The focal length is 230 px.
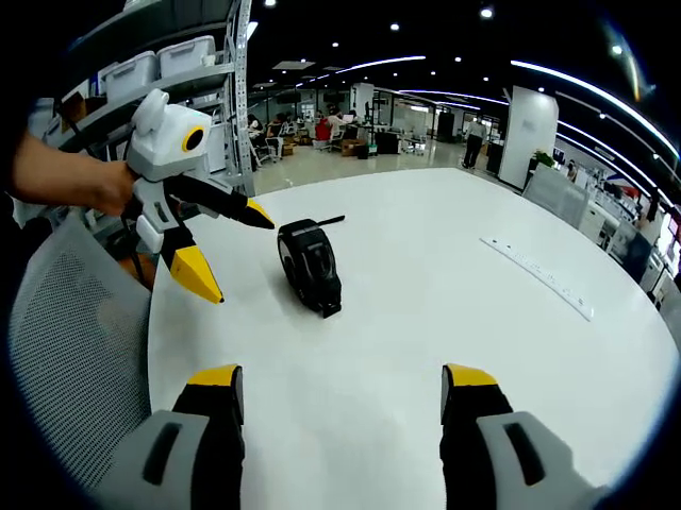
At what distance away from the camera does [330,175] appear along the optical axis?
10.236ft

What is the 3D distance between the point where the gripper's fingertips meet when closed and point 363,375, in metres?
0.077

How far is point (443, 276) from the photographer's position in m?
0.302

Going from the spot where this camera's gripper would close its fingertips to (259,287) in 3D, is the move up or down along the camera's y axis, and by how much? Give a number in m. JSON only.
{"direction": "up", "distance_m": 0.029}

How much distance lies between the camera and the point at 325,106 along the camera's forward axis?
201.01 inches

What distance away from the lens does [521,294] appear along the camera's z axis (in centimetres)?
26.6

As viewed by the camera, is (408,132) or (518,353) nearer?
(518,353)

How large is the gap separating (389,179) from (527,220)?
1.517 feet

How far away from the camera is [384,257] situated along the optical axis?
33.6cm

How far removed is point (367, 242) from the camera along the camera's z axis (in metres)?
0.367

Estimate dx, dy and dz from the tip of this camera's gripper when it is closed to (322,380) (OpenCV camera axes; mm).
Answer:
(-24, 46, 58)

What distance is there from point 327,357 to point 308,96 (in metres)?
6.753

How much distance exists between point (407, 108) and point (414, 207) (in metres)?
5.982

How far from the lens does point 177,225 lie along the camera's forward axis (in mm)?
137

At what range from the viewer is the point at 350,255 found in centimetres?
33.9

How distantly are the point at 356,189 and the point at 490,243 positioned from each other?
0.362m

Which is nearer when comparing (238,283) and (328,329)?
(328,329)

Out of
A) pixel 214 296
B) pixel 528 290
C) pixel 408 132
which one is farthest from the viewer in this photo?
pixel 408 132

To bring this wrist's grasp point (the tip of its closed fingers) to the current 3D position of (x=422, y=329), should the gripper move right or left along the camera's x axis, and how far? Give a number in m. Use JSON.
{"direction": "right", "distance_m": 0.082}

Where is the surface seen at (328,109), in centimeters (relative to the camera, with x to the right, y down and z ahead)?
(-45.4, -413.4, 506.9)

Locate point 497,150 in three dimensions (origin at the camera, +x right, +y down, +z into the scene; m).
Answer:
(3.511, -2.592, 3.834)

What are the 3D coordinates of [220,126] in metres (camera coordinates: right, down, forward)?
(-0.605, -0.662, 0.827)

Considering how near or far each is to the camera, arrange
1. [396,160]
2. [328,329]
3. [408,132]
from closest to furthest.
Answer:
1. [328,329]
2. [396,160]
3. [408,132]

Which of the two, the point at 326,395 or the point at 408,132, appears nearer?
the point at 326,395

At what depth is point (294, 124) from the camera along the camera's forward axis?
4.884 meters

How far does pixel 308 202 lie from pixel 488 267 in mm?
403

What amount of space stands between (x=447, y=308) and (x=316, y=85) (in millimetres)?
6876
